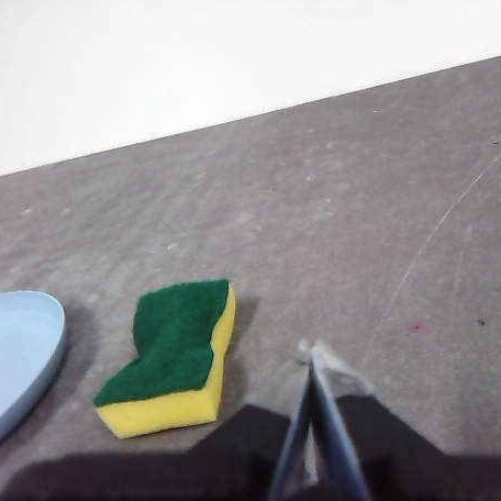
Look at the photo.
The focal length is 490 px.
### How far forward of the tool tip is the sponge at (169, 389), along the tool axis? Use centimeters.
11.0 centimeters

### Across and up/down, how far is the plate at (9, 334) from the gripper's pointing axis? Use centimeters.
24.8 centimeters left / 13.1 centimeters down

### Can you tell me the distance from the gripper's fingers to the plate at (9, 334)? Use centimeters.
37.3 centimeters

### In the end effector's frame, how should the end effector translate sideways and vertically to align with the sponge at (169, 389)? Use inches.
3.0 inches left / 3.5 inches down

